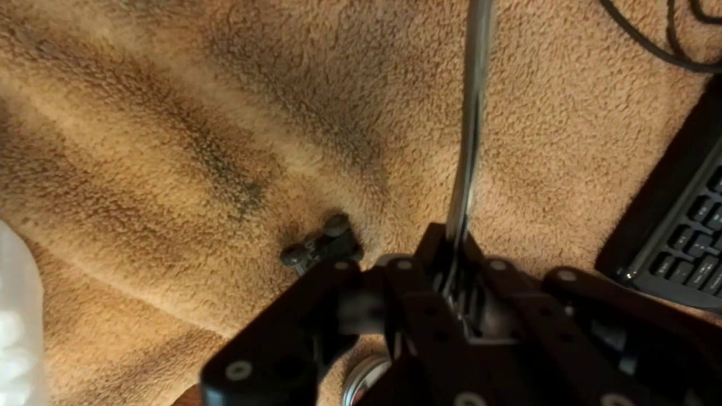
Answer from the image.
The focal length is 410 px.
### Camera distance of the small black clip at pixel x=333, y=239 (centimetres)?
21.3cm

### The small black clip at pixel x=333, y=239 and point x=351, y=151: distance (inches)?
1.8in

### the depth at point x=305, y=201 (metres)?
0.210m

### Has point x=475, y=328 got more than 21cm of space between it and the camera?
no

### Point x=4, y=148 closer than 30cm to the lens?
yes

